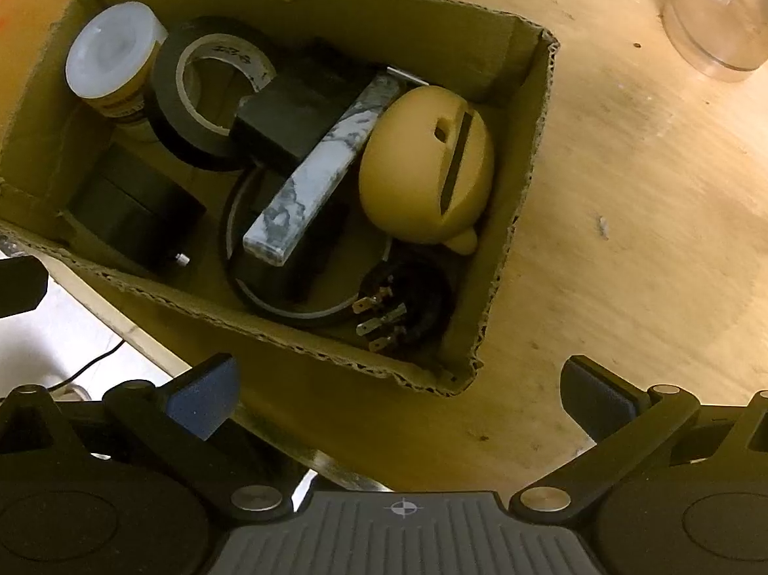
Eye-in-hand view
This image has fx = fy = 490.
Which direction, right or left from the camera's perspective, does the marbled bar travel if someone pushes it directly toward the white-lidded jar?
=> Left.
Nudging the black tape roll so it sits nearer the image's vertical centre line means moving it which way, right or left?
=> Right.
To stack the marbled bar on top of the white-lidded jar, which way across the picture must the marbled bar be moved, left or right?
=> Left.
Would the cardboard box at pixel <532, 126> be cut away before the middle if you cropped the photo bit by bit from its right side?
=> Yes.
